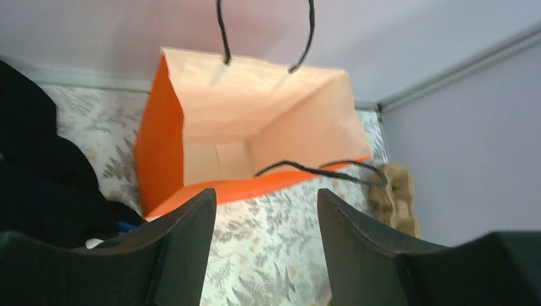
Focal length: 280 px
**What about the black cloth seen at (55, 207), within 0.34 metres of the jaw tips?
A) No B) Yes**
B) Yes

